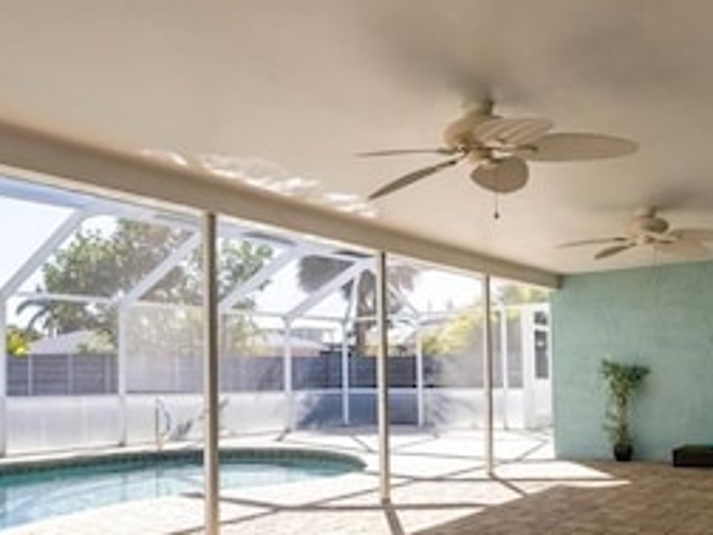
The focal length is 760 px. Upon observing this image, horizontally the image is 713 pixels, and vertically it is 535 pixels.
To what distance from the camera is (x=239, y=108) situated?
3.74 metres

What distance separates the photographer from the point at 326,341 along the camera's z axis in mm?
13696

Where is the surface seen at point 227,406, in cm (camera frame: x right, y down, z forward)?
(-210, 224, 1180)

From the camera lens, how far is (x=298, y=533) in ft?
16.8

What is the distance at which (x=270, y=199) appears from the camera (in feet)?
18.1

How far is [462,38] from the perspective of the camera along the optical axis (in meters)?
3.12

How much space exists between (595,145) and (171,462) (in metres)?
8.05

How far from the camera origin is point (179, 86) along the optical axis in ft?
11.2

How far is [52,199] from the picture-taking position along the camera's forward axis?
24.8 feet

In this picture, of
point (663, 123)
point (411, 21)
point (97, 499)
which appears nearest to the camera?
point (411, 21)

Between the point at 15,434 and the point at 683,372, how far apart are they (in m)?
8.18

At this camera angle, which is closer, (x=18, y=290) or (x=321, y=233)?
(x=321, y=233)

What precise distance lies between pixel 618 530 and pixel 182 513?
320 cm

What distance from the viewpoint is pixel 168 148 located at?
428 centimetres

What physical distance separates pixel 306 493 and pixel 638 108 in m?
4.41

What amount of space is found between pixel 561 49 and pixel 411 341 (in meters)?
10.7

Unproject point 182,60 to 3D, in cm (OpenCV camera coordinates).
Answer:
(-73, -83, 317)

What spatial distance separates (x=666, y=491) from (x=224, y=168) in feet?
16.5

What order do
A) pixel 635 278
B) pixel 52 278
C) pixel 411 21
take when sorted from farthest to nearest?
pixel 52 278
pixel 635 278
pixel 411 21

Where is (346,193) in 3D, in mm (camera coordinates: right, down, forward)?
(-100, -484, 5417)

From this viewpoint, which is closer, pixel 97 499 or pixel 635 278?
pixel 97 499

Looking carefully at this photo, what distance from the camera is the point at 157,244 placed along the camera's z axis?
423 inches

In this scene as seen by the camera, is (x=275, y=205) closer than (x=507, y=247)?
Yes
